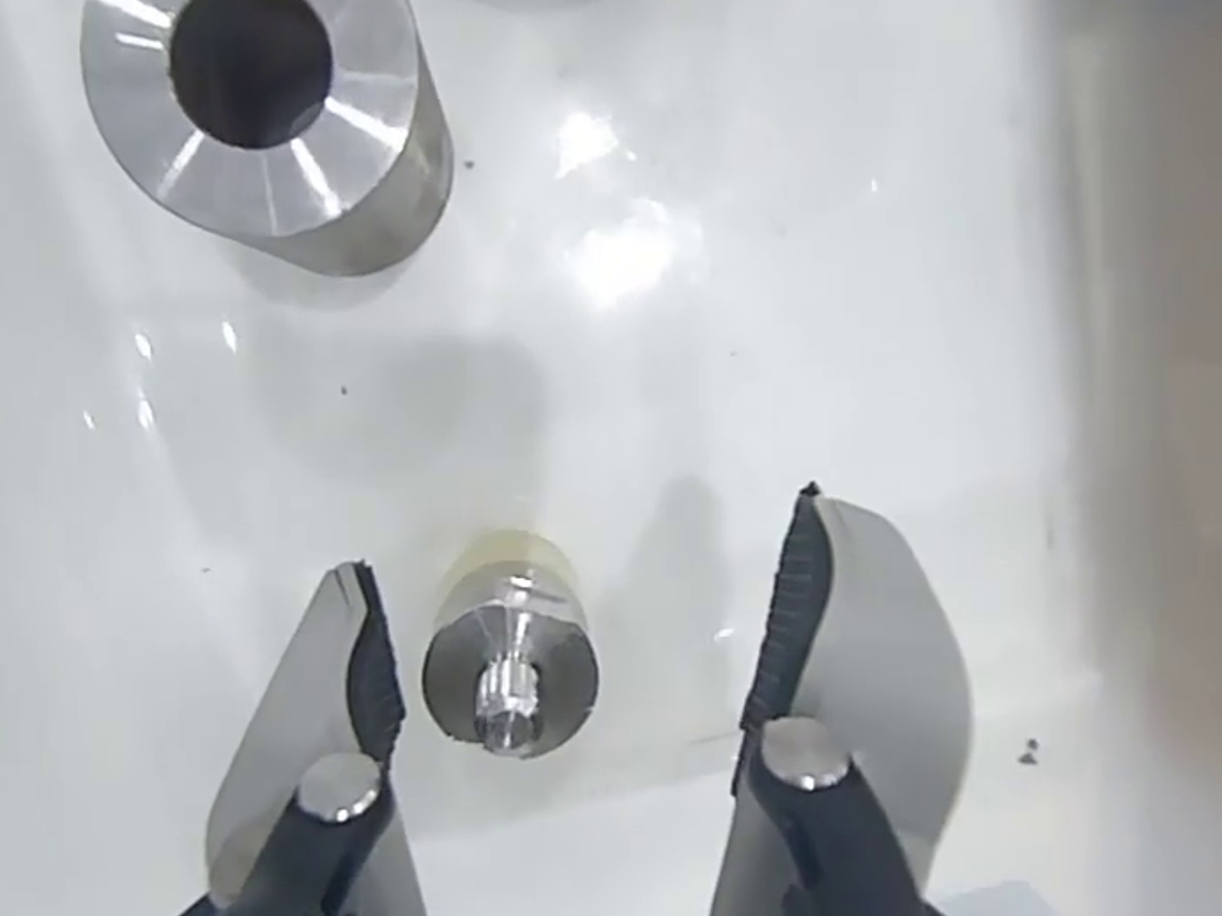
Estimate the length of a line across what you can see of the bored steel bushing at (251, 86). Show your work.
True size ≈ 3.7 cm
Opposite edges: (101, 132), (418, 37)
Size in the image = √((418 - 101)² + (132 - 37)²) = 331 px
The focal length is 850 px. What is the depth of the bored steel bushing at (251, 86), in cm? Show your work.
Depth = focal length · true size / size in the image = 850 · 3.7 / 331 = 9.5 cm
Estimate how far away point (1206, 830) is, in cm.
16.0
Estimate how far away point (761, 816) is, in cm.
8.5
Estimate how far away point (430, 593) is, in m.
0.161
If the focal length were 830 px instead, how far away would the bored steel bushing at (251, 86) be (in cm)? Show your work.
Depth = focal length · true size / size in the image = 830 · 3.7 / 331 = 9.3 cm
